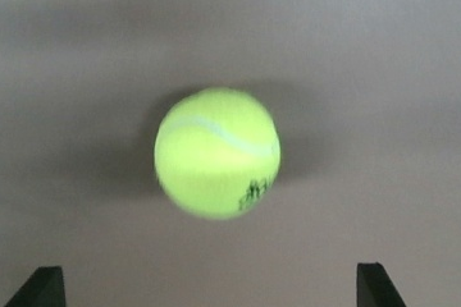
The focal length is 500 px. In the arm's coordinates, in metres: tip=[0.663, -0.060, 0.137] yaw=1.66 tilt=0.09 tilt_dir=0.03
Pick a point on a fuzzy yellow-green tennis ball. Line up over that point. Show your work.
Fuzzy yellow-green tennis ball: pixel (217, 142)
Spot straight below the gripper: (221, 176)
Offset right in the picture: about -0.001 m
Offset up in the picture: about 0.017 m
Picture right, in the arm's axes = (cos(yaw), sin(yaw)) = (cos(1.66), sin(1.66)) = (-0.089, 0.996)
Picture up, in the arm's axes = (-sin(yaw), cos(yaw)) = (-0.996, -0.089)
Move = offset right * picture right + offset up * picture up = -0.001 * (-0.089, 0.996) + 0.017 * (-0.996, -0.089) = (-0.017, -0.003) m
New position = tip + move = (0.663, -0.060) + (-0.017, -0.003) = (0.646, -0.063) m
Length of the move = sqrt((-0.017)^2 + (-0.003)^2) = 0.017 m
Lined up to begin with (within 0.02 m)? 0.017 < 0.02, so yes
